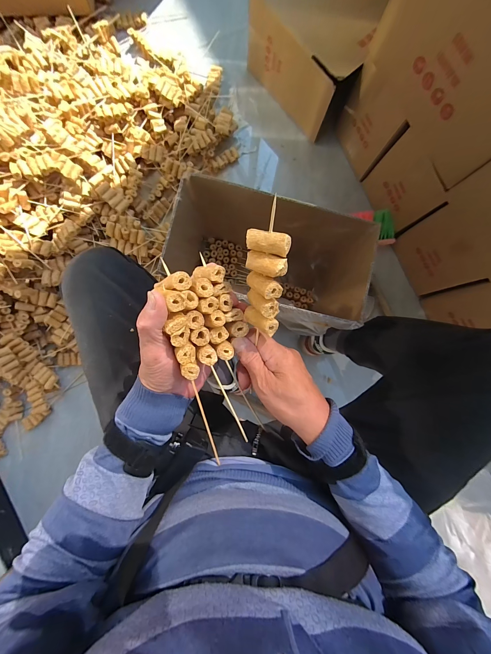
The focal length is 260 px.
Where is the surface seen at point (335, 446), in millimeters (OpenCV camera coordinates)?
(90, 119, 260)

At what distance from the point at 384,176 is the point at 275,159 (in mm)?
325

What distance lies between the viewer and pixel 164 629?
179 millimetres

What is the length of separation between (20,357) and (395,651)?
0.863 meters

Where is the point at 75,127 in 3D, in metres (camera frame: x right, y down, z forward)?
(-0.425, -0.498, 0.649)

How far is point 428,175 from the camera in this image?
0.626 m

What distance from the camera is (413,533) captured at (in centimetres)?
26.2

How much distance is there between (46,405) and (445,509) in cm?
114.7

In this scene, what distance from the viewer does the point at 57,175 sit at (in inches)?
25.88

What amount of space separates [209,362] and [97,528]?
19.8 cm

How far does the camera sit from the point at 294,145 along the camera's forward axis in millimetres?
809

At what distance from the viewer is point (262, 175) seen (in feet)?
2.738

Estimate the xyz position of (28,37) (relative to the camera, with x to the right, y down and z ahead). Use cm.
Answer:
(-58.9, -78.7, 70.7)

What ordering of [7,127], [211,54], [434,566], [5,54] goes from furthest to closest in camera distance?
[211,54], [5,54], [7,127], [434,566]

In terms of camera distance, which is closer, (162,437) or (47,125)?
(162,437)

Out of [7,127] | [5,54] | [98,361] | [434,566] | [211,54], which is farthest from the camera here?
[211,54]

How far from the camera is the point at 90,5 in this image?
0.749 meters

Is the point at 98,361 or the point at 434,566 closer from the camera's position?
the point at 434,566

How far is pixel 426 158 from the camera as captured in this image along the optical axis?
0.619 metres

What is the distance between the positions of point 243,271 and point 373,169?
472 millimetres

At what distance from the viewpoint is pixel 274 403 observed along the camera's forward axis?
26.9 centimetres

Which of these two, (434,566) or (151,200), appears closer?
(434,566)

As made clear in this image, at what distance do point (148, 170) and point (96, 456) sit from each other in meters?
0.803
